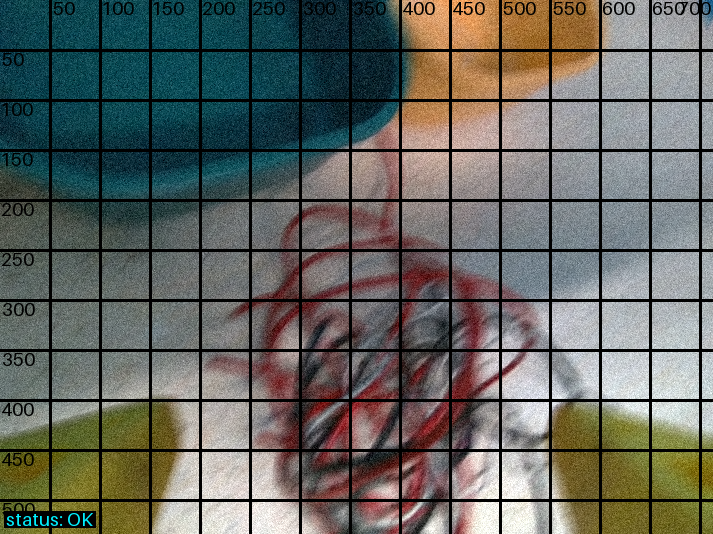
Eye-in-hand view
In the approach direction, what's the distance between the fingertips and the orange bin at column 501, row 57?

Approx. 27.8 centimetres

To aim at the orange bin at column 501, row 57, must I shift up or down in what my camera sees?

Up

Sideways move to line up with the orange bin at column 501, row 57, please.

9.8 centimetres to the right

